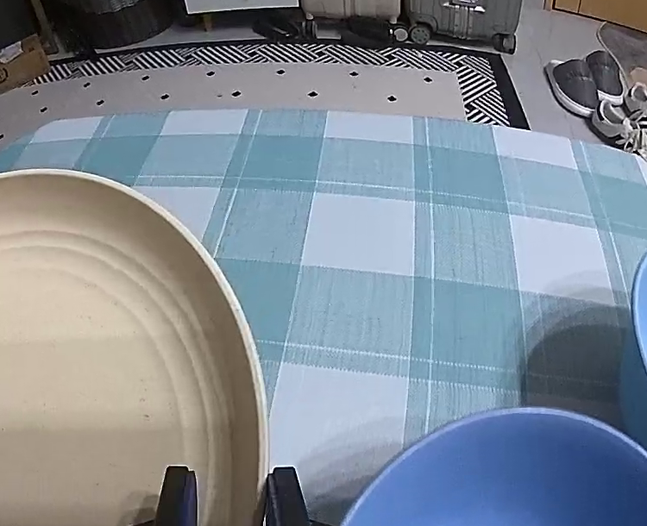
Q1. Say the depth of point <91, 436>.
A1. 13.8 cm

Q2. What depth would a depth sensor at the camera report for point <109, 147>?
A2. 45.5 cm

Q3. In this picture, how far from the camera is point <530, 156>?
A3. 42.9 cm

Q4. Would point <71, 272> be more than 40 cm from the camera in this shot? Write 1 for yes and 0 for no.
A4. 0

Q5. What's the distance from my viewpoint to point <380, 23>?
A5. 147.5 cm

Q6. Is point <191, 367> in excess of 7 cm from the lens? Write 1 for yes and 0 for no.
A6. 1

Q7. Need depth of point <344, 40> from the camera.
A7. 149.7 cm

